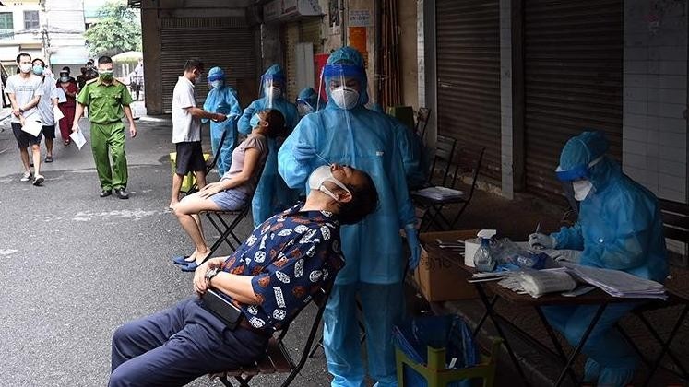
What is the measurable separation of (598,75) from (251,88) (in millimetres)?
16157

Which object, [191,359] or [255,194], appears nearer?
[191,359]

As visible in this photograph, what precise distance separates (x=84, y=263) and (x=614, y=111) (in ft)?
15.6

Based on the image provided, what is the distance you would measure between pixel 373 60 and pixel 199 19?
14657 mm

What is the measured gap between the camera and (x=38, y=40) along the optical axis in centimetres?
6356

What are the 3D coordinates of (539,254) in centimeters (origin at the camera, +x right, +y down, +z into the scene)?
(86, 27, 417)

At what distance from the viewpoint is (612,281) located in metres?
3.93

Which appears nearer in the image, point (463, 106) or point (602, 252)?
point (602, 252)

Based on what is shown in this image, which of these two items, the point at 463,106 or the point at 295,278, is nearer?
the point at 295,278

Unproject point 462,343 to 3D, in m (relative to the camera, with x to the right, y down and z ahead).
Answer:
(0.56, 0.71, 4.45)

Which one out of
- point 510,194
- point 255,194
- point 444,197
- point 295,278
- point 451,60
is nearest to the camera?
point 295,278

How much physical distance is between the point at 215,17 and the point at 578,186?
25.0 metres

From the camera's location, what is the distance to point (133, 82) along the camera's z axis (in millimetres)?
44812

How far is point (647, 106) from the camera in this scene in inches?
288

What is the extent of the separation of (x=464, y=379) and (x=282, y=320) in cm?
96

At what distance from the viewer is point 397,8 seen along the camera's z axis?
14078 millimetres

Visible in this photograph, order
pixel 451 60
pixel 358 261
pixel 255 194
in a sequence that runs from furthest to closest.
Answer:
pixel 451 60 > pixel 255 194 > pixel 358 261

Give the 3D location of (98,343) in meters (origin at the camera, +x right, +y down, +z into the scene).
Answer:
(-1.56, 0.95, 5.96)

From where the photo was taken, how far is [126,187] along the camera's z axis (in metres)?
12.7

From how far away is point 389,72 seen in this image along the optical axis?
47.0 feet

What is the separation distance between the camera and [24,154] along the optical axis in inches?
529

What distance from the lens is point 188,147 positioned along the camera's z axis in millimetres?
10352

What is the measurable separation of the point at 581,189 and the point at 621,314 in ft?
2.01
